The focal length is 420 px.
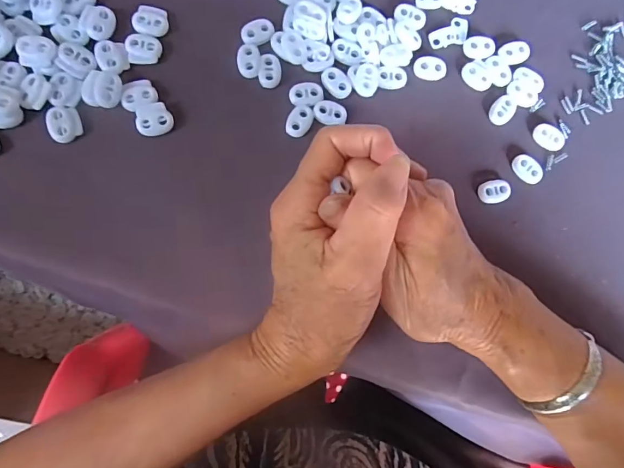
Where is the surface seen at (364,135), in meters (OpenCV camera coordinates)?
(0.025, -0.047, 0.198)

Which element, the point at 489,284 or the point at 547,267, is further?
the point at 547,267

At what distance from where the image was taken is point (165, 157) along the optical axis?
26.8cm

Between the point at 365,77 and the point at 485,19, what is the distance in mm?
119

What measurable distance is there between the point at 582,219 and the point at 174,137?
286 mm

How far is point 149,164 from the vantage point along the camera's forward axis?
0.869ft

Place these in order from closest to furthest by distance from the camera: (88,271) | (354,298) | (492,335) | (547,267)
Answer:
(354,298) → (492,335) → (88,271) → (547,267)

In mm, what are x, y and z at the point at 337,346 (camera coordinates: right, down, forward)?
(12, 52, 194)

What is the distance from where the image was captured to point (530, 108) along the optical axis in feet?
0.979

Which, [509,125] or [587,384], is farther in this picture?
[509,125]

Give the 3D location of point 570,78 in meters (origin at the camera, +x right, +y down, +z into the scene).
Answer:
(0.190, -0.114, 0.306)

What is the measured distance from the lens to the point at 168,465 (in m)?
0.205

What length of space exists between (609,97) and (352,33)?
196 mm

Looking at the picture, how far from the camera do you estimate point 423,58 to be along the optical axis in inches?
11.37

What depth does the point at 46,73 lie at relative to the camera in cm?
26.0

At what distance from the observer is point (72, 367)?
291 millimetres

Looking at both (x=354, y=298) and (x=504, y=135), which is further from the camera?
(x=504, y=135)

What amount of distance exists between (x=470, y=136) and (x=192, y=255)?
0.207 metres

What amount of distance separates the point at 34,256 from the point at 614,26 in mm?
435

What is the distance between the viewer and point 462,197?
290 mm

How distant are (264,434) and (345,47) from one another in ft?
0.927

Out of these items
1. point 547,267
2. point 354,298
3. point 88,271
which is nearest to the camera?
point 354,298

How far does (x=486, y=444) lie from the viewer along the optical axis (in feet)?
1.156
